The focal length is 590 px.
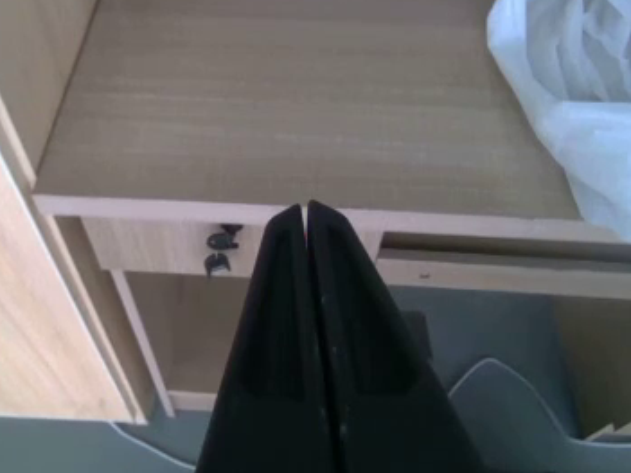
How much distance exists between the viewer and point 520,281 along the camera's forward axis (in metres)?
0.545

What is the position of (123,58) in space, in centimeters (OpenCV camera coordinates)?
(-17.4, -16.1, 51.9)

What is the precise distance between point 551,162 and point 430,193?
0.105m

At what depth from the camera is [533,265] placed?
0.532m

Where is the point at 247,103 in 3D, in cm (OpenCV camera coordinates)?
(-5.9, -11.3, 50.0)

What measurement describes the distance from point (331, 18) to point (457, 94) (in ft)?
0.476

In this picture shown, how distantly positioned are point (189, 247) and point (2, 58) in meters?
0.204

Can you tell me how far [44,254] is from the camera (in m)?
0.488

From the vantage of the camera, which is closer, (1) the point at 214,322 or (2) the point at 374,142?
(2) the point at 374,142

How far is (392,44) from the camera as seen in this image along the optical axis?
1.839ft

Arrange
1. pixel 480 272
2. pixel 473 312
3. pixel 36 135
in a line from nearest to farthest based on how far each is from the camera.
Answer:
pixel 36 135
pixel 480 272
pixel 473 312

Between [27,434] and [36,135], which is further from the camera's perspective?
[27,434]

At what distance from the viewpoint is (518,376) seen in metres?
1.038

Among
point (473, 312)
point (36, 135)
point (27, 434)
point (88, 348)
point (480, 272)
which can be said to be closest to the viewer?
point (36, 135)

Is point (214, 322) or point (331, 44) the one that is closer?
point (331, 44)

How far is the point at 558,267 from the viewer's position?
1.751 ft

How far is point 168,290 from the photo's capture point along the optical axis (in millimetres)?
814

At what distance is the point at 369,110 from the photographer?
1.665ft

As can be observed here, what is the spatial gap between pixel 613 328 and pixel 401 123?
59.7 centimetres

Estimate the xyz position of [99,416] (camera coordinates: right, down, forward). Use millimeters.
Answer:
(-316, 263, 828)

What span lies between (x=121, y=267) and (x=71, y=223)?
6.0 centimetres

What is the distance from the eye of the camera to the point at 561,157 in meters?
0.463

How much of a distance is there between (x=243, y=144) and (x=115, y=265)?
16.8 centimetres
